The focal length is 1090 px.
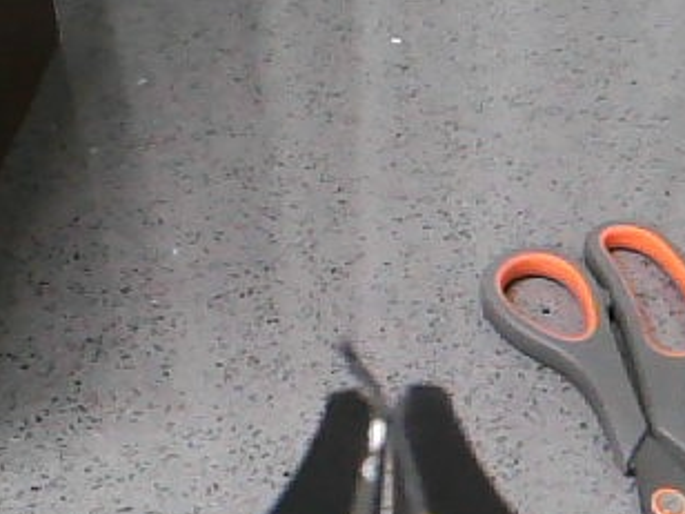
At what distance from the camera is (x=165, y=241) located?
1.332 ft

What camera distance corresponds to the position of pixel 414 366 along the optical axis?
1.187ft

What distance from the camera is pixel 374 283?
38.9 centimetres

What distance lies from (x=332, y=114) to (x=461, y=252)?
0.099m

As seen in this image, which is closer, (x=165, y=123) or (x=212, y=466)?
(x=212, y=466)

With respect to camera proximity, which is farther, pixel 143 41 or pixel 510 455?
pixel 143 41

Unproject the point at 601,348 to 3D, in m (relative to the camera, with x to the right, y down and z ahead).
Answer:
(0.084, 0.029, 0.351)

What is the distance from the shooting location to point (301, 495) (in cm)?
9.2

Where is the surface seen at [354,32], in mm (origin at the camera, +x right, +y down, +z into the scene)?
(6, -107, 512)

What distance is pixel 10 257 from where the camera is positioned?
40.0cm

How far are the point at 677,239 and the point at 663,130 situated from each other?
0.068 metres

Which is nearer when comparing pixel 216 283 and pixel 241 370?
pixel 241 370

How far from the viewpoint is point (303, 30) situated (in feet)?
1.686

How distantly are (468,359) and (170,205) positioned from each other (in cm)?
13.3

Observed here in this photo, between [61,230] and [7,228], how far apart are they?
0.77 inches

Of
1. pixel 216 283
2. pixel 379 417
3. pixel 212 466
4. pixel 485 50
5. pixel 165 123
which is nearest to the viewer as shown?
pixel 379 417

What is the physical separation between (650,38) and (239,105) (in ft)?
0.649

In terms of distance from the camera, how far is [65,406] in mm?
351

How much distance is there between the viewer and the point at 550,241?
40.4 centimetres

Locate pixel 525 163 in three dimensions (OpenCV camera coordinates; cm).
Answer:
(7.5, -3.8, 43.7)

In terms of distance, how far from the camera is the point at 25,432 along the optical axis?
34.4 centimetres

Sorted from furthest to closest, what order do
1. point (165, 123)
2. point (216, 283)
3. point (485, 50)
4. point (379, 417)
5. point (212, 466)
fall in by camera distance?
point (485, 50), point (165, 123), point (216, 283), point (212, 466), point (379, 417)

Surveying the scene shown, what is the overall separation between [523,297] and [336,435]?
0.288 metres
